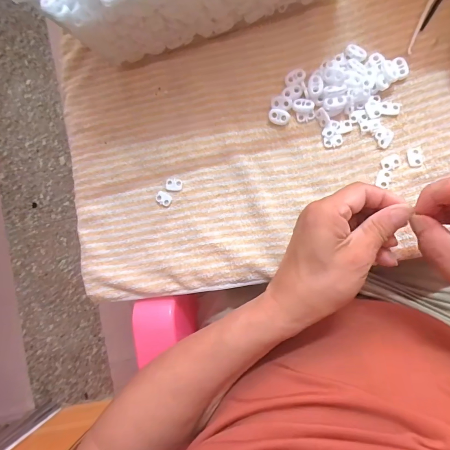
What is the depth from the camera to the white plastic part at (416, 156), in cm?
31.1
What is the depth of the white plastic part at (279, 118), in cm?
33.1
